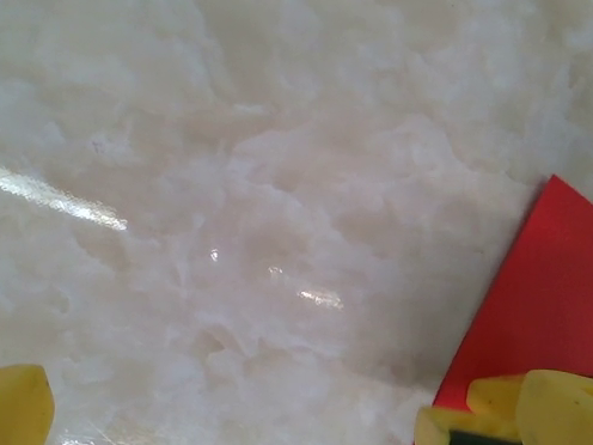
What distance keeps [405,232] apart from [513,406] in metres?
0.094

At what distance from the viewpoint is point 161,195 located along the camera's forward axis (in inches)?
8.05

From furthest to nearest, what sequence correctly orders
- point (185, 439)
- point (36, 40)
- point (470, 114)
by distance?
1. point (470, 114)
2. point (185, 439)
3. point (36, 40)

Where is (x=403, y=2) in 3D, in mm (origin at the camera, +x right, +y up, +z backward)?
(53, 109, -233)

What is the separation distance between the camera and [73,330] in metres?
0.196

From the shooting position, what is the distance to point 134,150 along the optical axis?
0.200 m

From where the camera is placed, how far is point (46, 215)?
0.628 ft

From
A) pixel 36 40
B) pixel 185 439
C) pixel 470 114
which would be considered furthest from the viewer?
pixel 470 114

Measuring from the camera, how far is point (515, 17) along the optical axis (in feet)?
0.826

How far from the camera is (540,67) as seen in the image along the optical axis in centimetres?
25.8

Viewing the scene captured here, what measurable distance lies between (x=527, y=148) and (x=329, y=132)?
0.376ft

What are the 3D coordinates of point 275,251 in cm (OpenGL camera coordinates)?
(-1.0, -1.4, -22.0)

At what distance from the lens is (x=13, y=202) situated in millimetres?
188

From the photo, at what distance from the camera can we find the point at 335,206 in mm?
227

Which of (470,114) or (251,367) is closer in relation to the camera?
(251,367)

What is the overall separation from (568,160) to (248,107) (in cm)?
18.3

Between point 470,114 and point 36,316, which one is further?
point 470,114

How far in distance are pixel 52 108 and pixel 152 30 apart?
0.176ft

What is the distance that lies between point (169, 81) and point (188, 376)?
5.16 inches

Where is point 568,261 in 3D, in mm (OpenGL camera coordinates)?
(153, -22, -267)

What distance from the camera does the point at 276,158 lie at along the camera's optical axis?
21.8 cm

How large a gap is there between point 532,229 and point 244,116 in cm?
16.8
